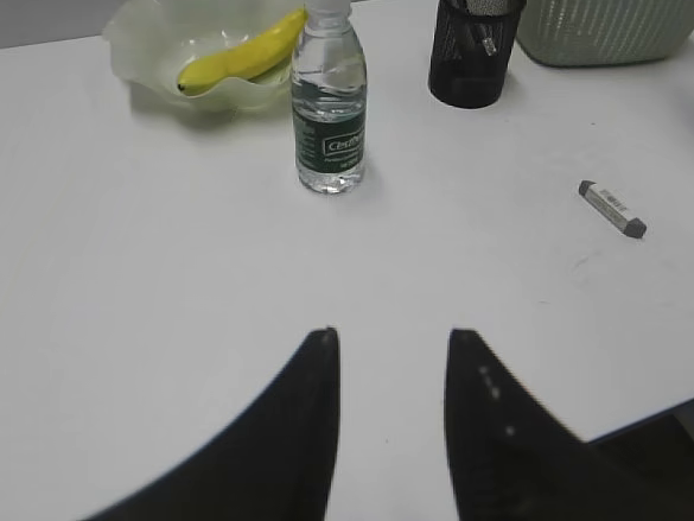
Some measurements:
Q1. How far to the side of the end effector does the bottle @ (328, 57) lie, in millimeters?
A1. That's 41 mm left.

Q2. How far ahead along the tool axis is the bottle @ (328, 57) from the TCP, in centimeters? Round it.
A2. 32 cm or so.

